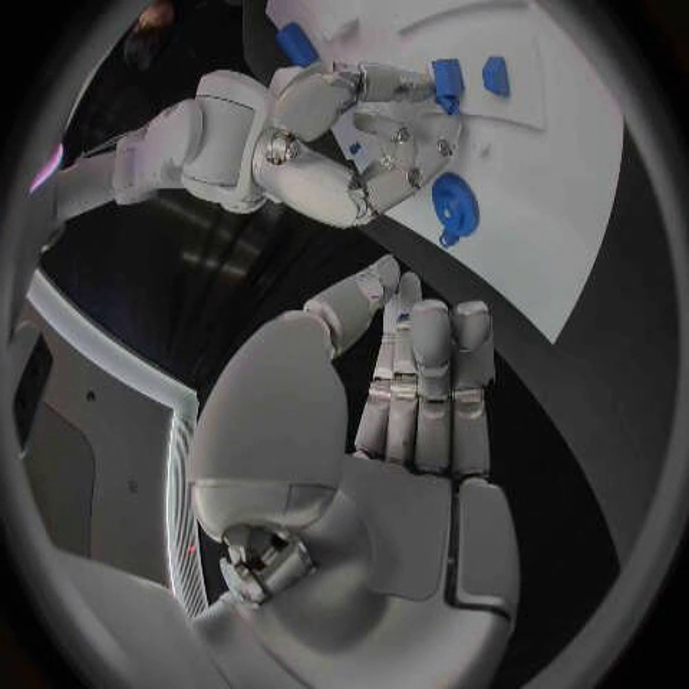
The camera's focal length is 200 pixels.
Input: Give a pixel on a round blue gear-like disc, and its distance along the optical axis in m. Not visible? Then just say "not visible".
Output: (454, 208), 0.158 m
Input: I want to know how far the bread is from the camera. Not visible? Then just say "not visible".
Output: not visible
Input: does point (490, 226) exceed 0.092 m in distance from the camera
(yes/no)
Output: yes
